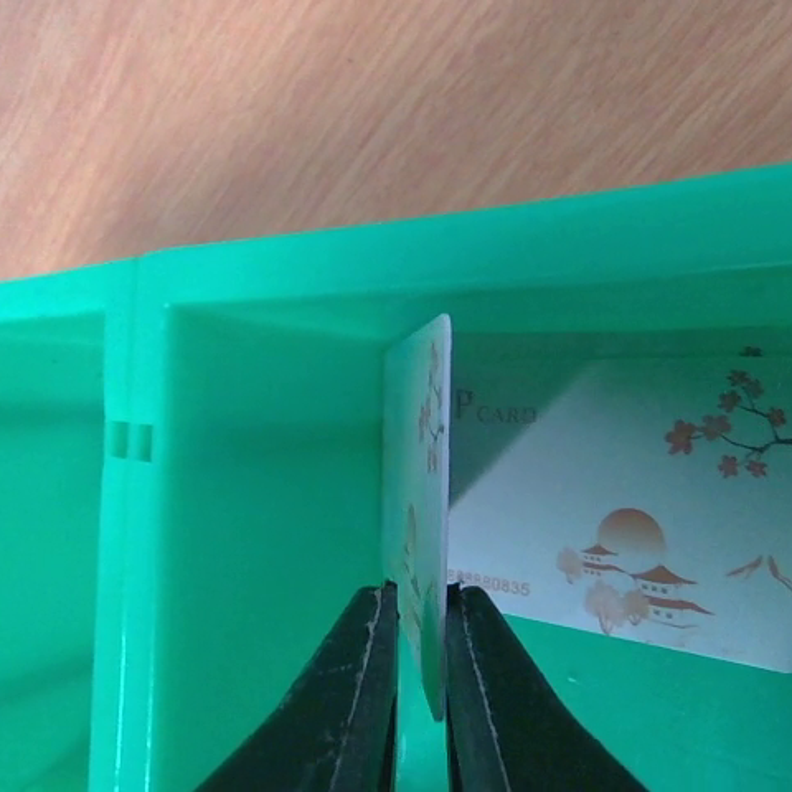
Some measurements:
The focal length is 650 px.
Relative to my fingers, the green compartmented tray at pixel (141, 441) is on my left.
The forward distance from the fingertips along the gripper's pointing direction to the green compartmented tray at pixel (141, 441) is 2.8cm.
